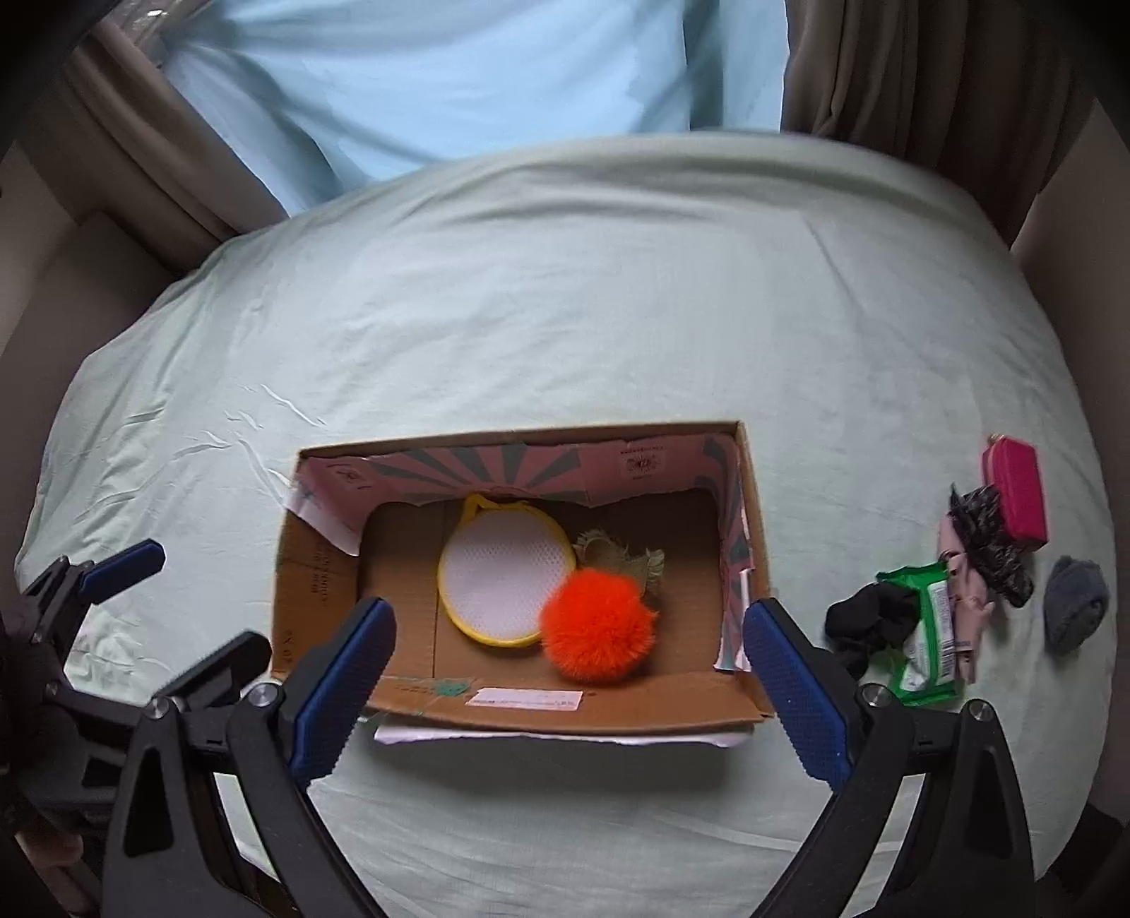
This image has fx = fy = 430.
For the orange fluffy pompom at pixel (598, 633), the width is 67 mm.
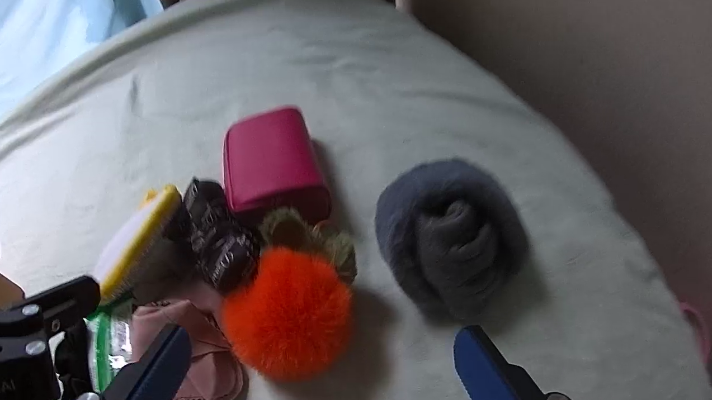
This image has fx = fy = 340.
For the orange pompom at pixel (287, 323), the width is 57 mm.
